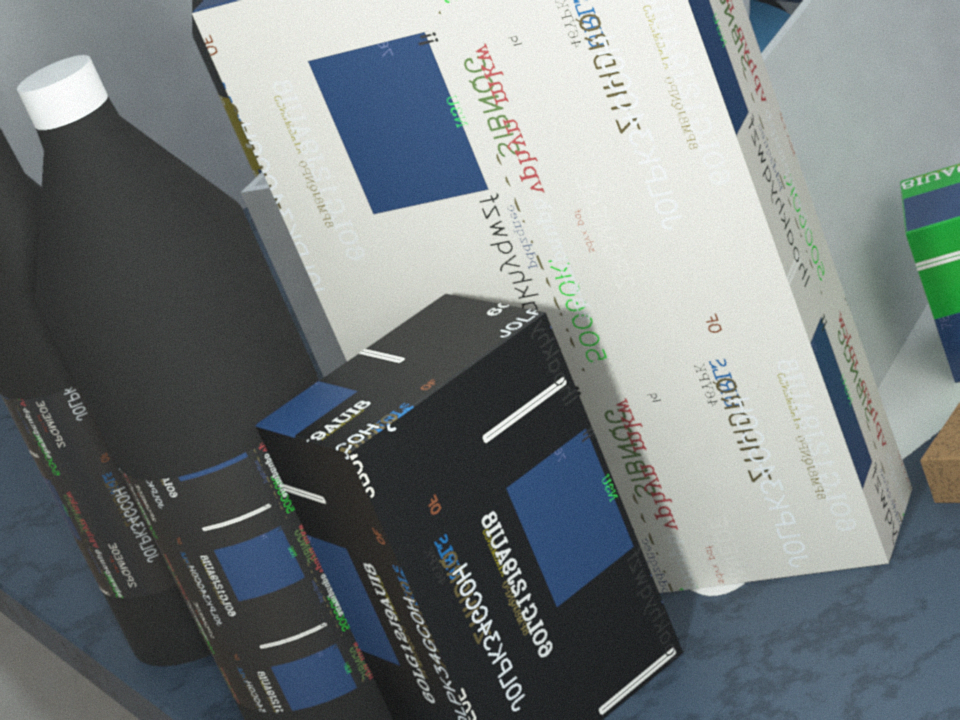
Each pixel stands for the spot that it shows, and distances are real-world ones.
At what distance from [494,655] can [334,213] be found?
0.19 meters

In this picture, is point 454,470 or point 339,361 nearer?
point 454,470

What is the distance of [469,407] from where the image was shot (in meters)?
0.95

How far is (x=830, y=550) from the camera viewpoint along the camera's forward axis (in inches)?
40.87

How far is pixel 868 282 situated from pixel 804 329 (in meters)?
0.19

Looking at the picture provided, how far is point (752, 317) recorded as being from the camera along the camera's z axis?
3.254 feet

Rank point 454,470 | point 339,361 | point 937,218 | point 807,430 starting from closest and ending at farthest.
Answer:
point 454,470
point 807,430
point 937,218
point 339,361

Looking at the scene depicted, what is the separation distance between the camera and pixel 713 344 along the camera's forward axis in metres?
1.00

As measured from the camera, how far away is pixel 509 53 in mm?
965

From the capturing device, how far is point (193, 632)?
1173 mm

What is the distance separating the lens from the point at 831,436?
1.01 metres

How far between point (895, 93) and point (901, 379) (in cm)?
14.5

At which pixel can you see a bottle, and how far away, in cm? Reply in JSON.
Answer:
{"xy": [189, 392], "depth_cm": 96.2}

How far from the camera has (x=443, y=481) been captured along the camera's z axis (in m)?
0.95

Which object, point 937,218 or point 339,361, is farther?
point 339,361

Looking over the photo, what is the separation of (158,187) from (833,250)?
0.34 metres

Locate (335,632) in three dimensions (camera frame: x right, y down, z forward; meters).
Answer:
(-0.058, 0.109, 1.012)

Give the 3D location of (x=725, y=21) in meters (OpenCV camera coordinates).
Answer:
(0.094, -0.129, 0.963)
